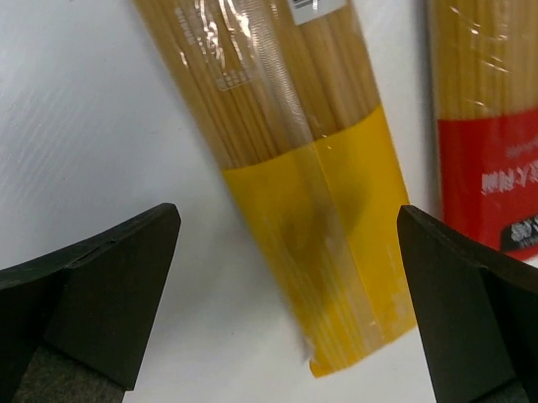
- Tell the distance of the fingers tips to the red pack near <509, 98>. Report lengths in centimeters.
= 11.9
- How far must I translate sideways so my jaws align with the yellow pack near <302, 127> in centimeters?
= 0.6 to the right
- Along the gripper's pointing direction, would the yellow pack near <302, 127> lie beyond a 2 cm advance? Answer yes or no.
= yes
